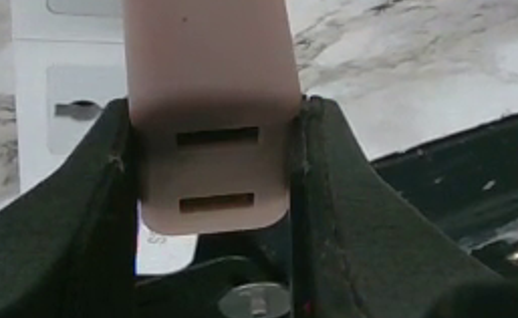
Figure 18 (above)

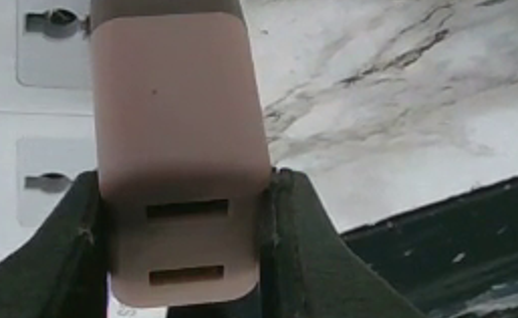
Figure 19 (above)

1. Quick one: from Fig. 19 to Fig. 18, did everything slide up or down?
up
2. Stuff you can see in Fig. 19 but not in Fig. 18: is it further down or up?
up
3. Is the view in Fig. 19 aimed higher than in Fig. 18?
yes
